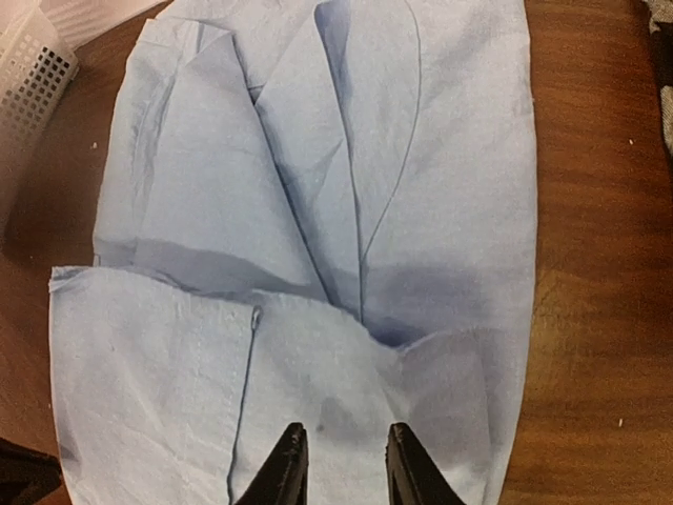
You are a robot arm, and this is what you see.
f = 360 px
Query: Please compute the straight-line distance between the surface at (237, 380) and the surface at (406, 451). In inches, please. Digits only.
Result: 3.0
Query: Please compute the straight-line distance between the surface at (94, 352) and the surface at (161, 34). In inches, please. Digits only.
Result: 8.9
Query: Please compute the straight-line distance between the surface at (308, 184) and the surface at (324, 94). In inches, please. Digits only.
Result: 1.7
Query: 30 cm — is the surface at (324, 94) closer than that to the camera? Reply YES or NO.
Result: YES
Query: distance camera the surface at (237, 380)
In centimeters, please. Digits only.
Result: 12.7
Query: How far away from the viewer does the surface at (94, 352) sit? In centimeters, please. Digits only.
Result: 16.0
